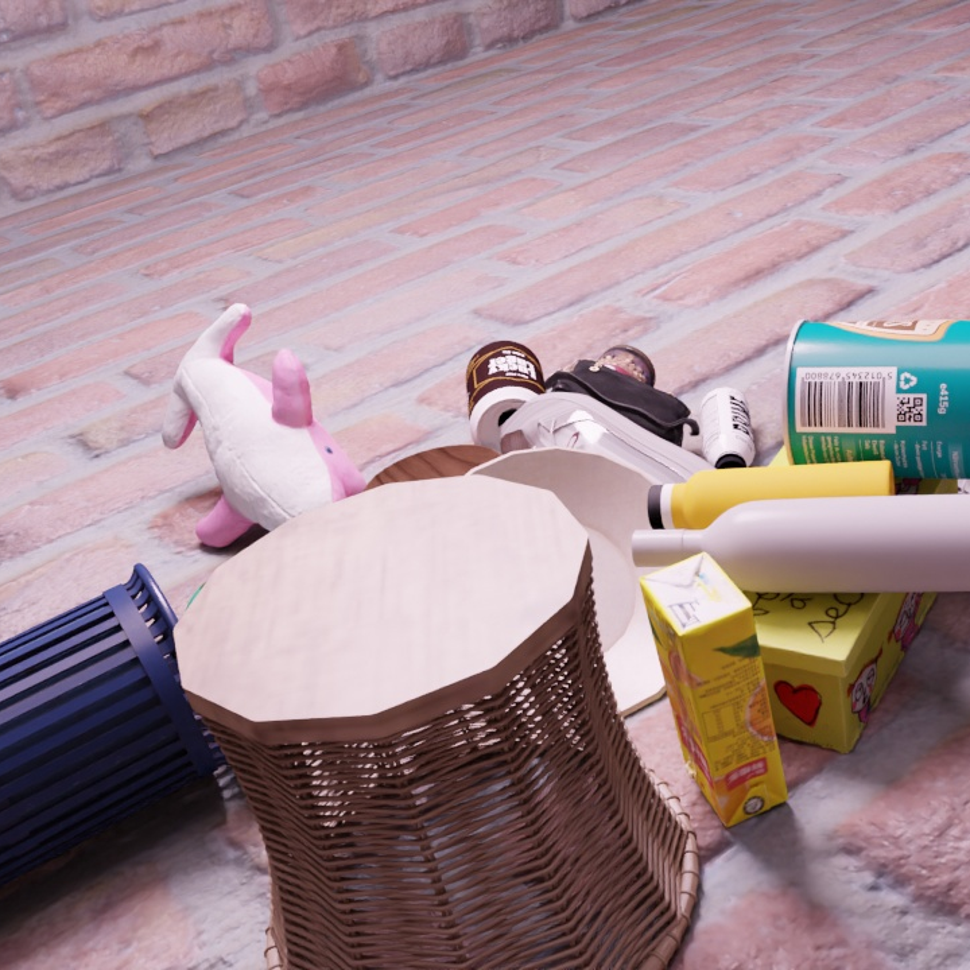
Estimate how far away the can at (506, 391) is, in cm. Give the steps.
Endpoints: (501, 340), (501, 453)
Actual size ≈ 9.9 cm
Size in the image = 453 − 340 = 113 px
Focal length ≈ 1240 px
Depth = focal length × actual size ÷ size in the image = 1240 × 9.9 ÷ 113 = 108.6 cm
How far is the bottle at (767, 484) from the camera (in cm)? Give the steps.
Endpoints: (647, 509), (891, 465)
Actual size ≈ 14.7 cm
Size in the image = √((891 − 647)² + (509 − 465)²) = 248 px
Depth = focal length × actual size ÷ size in the image = 1240 × 14.7 ÷ 248 = 73.5 cm
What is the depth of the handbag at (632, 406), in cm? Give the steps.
Endpoints: (552, 373), (697, 434)
Actual size ≈ 12.4 cm
Size in the image = √((697 − 552)² + (434 − 373)²) = 157 px
Depth = focal length × actual size ÷ size in the image = 1240 × 12.4 ÷ 157 = 97.9 cm
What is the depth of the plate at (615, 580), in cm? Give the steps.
Endpoints: (506, 454), (663, 697)
Actual size ≈ 18.4 cm
Size in the image = √((663 − 506)² + (697 − 454)²) = 289 px
Depth = focal length × actual size ÷ size in the image = 1240 × 18.4 ÷ 289 = 78.9 cm
